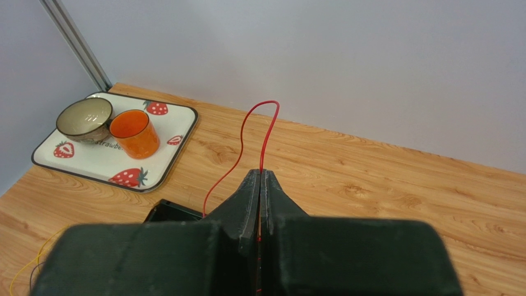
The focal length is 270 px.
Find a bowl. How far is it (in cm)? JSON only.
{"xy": [84, 118], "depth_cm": 67.1}
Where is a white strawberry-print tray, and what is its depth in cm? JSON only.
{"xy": [97, 161], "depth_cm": 63.4}
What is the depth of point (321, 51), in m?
0.511
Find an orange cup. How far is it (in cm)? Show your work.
Pixel: (132, 130)
Opposite edges: (122, 112), (146, 157)
Apparent size = sqrt((146 - 122)**2 + (157 - 112)**2) = 51 px
True size ~ 11.8 cm
Depth = focal length * true size / apparent size = 270 * 11.8 / 51 = 62.5 cm
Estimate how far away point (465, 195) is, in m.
0.548
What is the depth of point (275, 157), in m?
0.625
